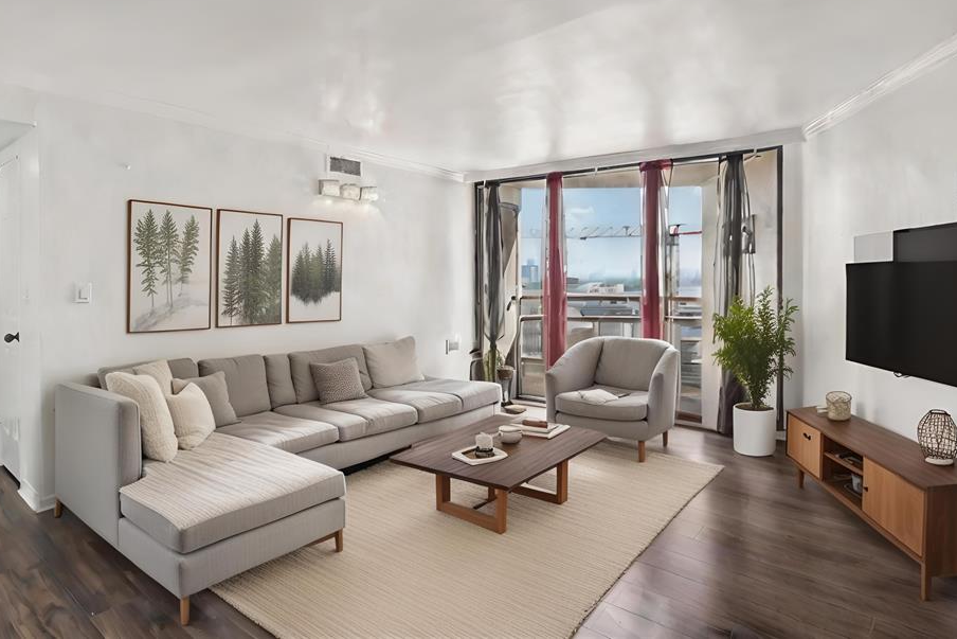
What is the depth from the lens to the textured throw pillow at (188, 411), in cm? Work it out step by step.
Edges: (185, 384), (200, 444)
Physical size parallel to the image plane: about 35.9 cm
Size in the image = sqrt((200 - 185)^2 + (444 - 384)^2) = 62 px
Focal length: about 590 px
Distance = focal length * physical size / size in the image = 590 * 35.9 / 62 = 341.6 cm
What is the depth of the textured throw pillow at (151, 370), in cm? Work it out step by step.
Edges: (132, 368), (172, 391)
Physical size parallel to the image plane: about 28.3 cm
Size in the image = sqrt((172 - 132)^2 + (391 - 368)^2) = 46 px
Distance = focal length * physical size / size in the image = 590 * 28.3 / 46 = 363.0 cm
